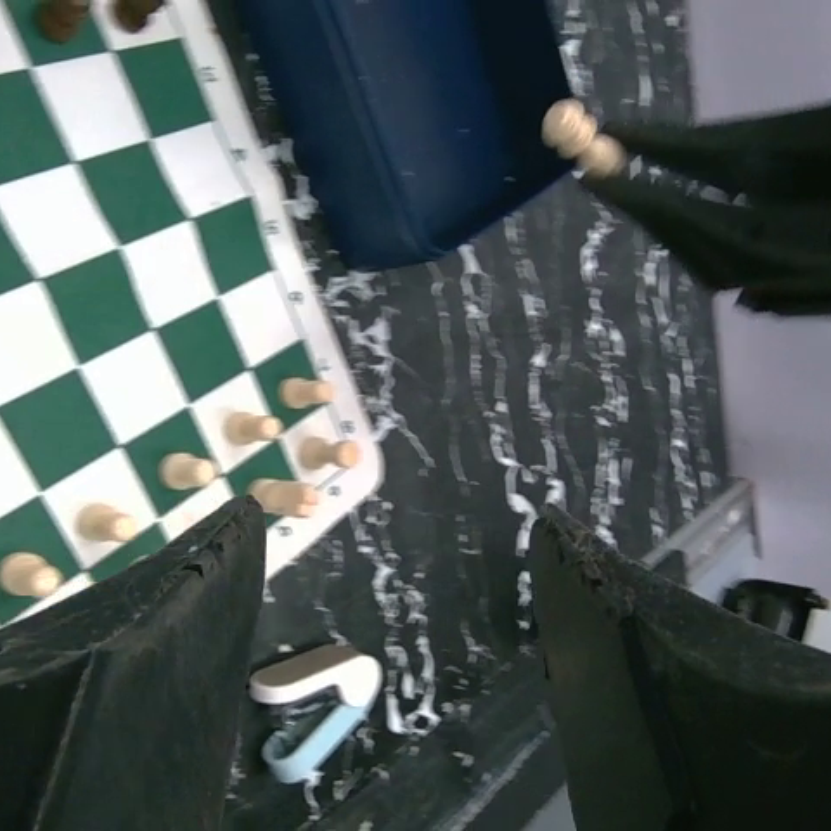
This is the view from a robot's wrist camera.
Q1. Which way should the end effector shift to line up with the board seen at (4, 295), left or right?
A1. Left.

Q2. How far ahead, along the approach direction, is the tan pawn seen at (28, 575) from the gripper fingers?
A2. 5.1 centimeters.

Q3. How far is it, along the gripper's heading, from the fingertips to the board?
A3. 13.4 centimeters.

